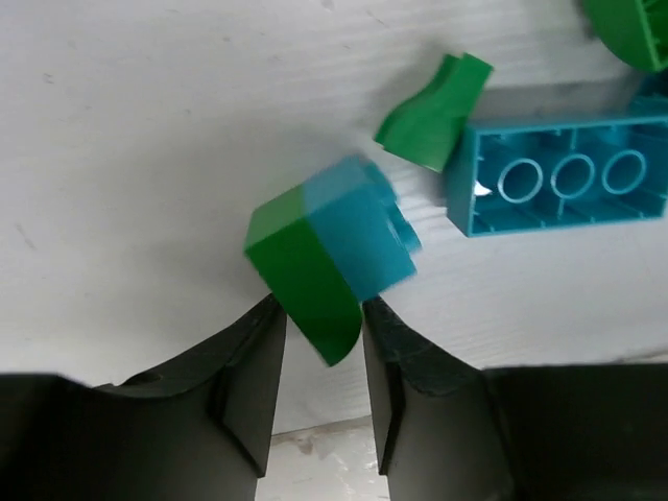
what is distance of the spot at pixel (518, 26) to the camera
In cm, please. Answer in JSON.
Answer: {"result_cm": 11.9}
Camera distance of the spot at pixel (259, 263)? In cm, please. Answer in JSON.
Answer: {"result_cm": 11.2}
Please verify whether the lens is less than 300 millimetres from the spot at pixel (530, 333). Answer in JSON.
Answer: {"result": true}
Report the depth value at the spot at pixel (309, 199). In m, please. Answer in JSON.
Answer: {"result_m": 0.116}
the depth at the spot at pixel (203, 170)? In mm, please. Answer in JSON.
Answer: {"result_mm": 128}
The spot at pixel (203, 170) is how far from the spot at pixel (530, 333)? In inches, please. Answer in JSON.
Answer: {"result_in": 5.6}
